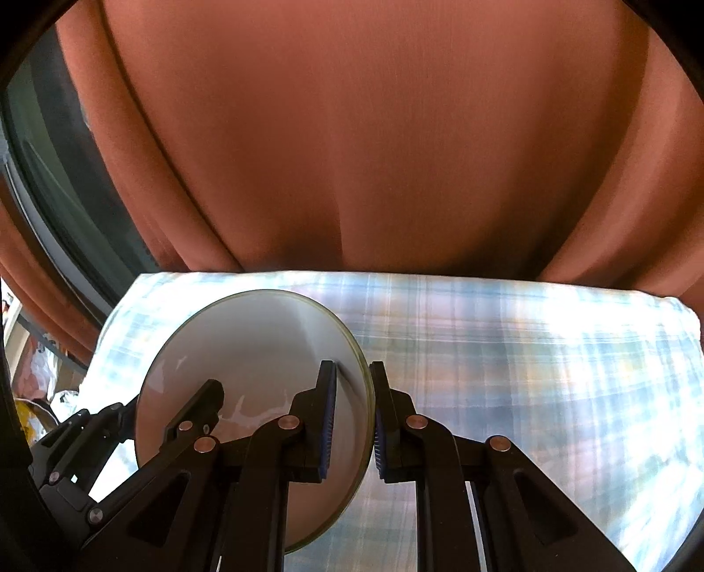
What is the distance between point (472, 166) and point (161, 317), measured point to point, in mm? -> Best guess: 434mm.
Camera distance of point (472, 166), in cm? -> Around 20.7cm.
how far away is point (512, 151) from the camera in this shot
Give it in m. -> Point (512, 151) sits about 0.182m away.
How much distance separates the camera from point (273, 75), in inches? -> 6.0in from the camera.
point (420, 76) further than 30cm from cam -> No
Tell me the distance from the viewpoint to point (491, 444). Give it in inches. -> Depth: 2.5in.
